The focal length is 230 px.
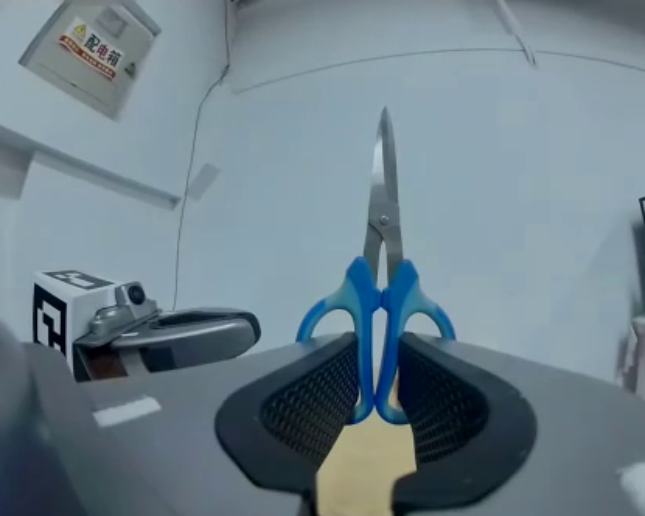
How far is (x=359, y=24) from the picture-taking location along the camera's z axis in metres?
0.950

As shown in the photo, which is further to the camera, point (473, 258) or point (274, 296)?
point (274, 296)

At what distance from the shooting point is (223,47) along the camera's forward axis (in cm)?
116.3

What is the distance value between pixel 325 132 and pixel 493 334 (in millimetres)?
1092

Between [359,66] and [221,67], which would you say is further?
[221,67]

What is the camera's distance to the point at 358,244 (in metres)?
0.896

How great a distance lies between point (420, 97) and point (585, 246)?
3.200 feet

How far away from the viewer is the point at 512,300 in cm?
68.0

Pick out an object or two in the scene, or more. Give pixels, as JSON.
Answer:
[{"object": "scissors", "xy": [380, 271]}]

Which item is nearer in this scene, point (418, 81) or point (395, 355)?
point (395, 355)

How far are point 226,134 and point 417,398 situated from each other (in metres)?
1.430

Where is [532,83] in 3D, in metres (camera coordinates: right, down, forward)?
(0.974, -0.825, 0.632)

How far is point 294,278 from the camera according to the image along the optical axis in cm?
97.7

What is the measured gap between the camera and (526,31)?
2.015 ft

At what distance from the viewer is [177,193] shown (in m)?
1.060

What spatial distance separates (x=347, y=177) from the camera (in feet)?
3.039

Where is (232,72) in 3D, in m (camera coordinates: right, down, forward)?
(-0.639, -1.137, 1.218)

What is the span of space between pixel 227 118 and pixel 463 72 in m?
1.286
